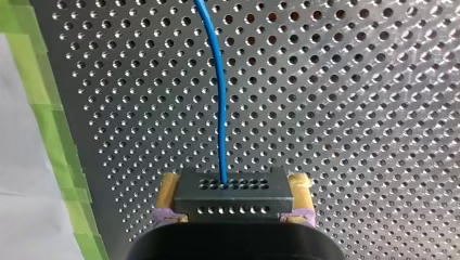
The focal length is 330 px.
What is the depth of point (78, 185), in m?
0.445
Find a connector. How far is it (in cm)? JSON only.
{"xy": [233, 200], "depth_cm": 10.9}
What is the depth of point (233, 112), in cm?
35.6
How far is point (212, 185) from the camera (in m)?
0.117
